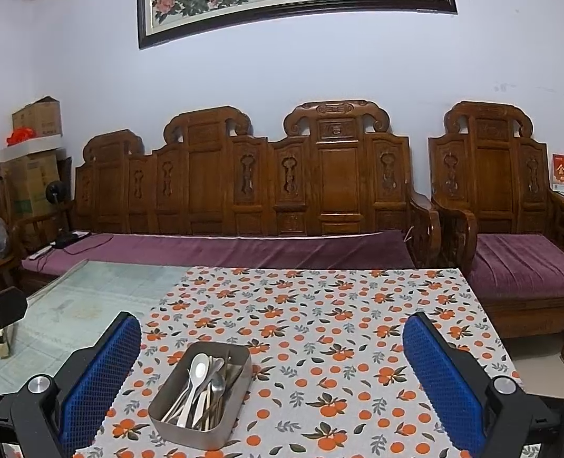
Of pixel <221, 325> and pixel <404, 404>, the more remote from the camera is pixel <221, 325>.
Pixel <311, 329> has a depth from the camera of 69.0 centimetres.
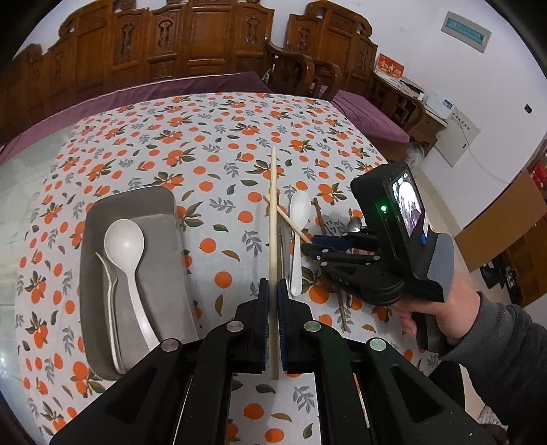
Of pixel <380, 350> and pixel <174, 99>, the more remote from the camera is pixel <174, 99>.
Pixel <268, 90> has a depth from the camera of 83.5 centimetres.
